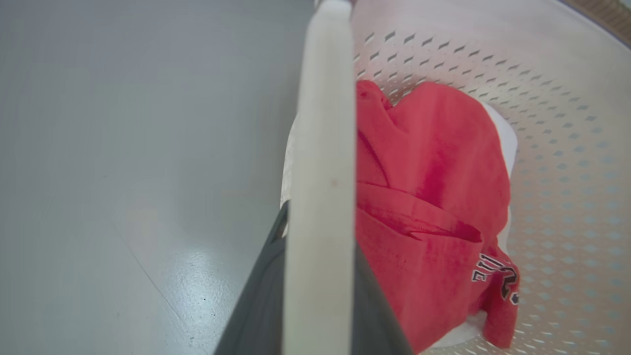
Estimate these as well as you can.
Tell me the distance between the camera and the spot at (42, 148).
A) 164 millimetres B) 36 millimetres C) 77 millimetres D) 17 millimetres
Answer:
A
